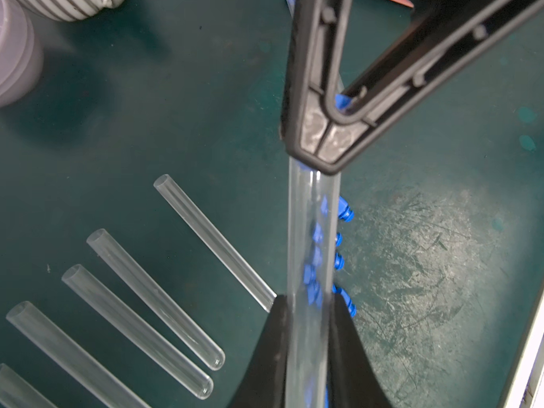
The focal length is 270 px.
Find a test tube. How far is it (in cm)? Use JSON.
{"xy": [119, 260], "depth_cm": 22.7}
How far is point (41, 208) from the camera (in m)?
0.234
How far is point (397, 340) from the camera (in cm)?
22.3
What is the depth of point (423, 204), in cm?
24.8
